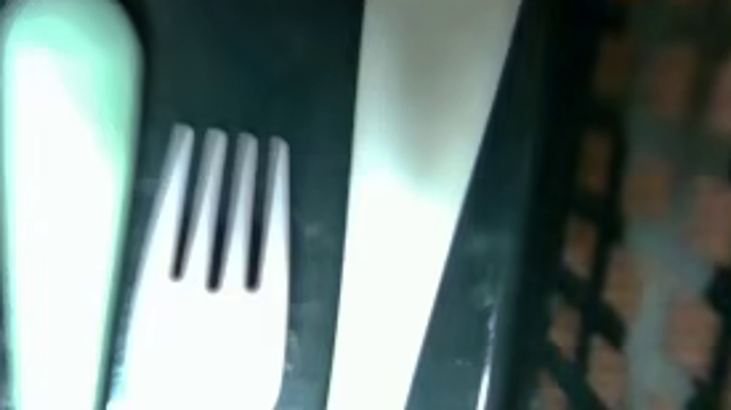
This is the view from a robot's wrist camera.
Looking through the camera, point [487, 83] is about 14.0 cm away.
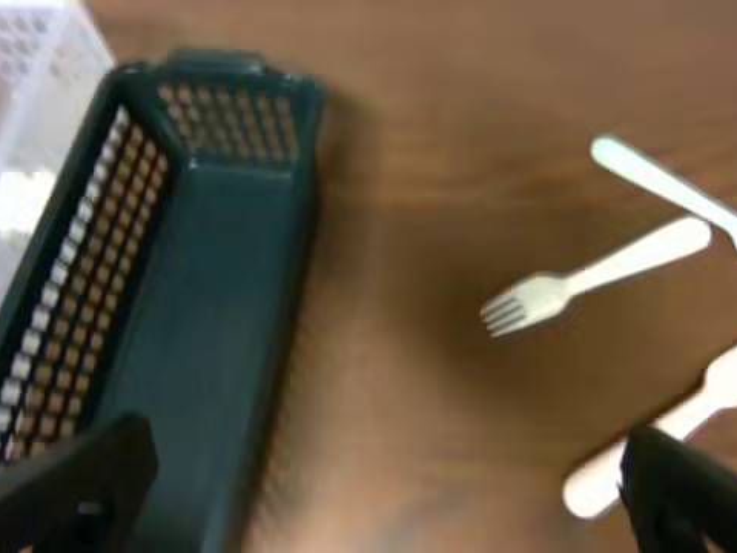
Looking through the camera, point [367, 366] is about 30.1 cm away.
